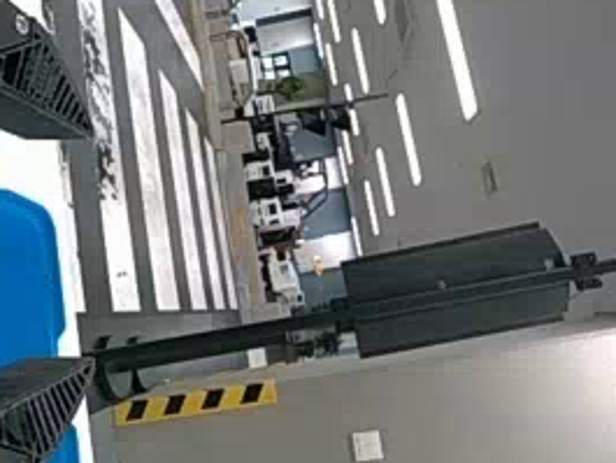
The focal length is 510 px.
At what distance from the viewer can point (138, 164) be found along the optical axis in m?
3.417

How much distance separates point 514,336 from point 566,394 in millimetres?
339

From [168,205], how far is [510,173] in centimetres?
271.6

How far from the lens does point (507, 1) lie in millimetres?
3655

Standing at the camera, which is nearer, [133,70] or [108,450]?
[108,450]

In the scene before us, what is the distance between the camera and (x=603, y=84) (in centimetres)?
280.7

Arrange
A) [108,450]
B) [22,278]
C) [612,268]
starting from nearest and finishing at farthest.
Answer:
[22,278]
[612,268]
[108,450]

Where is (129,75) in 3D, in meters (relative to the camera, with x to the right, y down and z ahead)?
(-1.297, -1.126, 3.570)

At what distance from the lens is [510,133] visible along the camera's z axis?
3984 mm

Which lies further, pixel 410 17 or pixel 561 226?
pixel 410 17

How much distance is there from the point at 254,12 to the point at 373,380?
678.8cm

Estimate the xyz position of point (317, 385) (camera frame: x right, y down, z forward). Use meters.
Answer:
(0.038, 0.715, 2.342)

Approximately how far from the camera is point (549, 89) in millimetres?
3322

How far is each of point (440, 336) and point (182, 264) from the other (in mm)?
2839

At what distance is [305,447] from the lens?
2.296 m

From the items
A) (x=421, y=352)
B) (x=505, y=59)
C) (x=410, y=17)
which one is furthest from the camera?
(x=410, y=17)

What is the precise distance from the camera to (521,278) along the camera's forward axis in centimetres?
165.5

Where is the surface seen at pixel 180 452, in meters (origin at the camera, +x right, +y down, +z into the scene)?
(-0.604, 1.042, 2.303)

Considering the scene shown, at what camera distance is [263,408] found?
2.330m

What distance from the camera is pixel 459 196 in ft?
17.613

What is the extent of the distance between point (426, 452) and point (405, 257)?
1049 mm

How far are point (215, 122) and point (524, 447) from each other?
18.787ft

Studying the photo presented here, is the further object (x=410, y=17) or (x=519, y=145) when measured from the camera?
(x=410, y=17)
